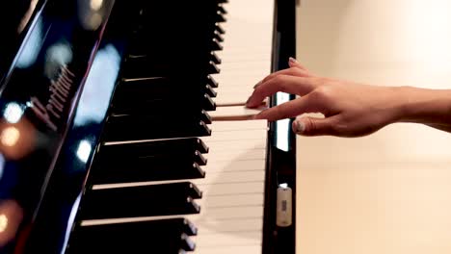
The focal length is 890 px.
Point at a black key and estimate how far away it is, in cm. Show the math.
Position in the image: (140, 201)
Endpoints: (80, 206), (200, 196)
Size in pixels = sqrt((200 - 80)**2 + (206 - 196)**2) = 120 px
Actual size ~ 9.3 cm
Depth = focal length * actual size / size in pixels = 890 * 9.3 / 120 = 69.0 cm
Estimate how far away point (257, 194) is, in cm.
71.1
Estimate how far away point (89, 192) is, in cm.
69.3
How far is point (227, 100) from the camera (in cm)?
82.2
